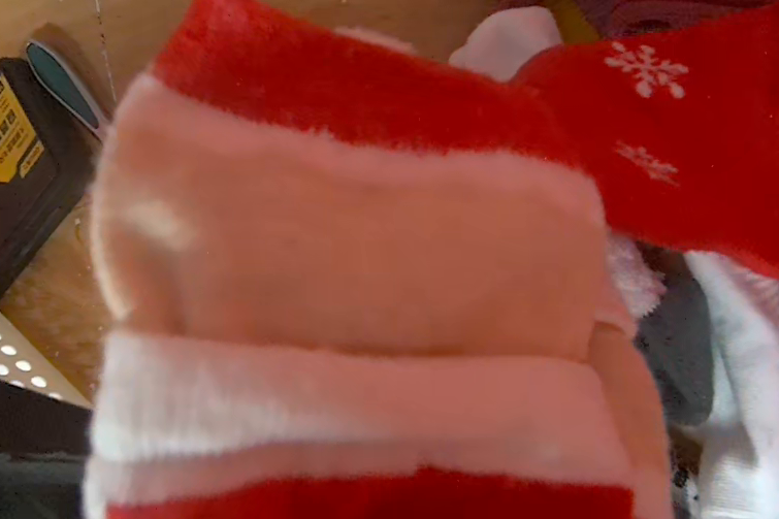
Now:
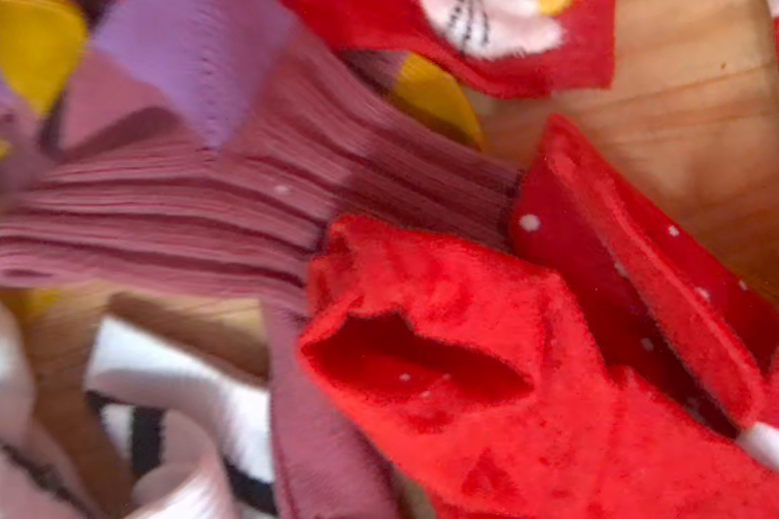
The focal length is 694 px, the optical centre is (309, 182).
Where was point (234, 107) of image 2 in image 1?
out of view
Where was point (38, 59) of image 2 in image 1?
out of view
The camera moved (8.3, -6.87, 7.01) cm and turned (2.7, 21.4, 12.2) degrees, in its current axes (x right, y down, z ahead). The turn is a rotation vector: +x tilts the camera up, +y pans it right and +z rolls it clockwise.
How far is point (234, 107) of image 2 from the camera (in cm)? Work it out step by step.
Match in image 1: out of view, so can't triangulate
Estimated depth ~ 16.8 cm
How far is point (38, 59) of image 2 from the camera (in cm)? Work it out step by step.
Match in image 1: out of view, so can't triangulate
Estimated depth ~ 19.7 cm
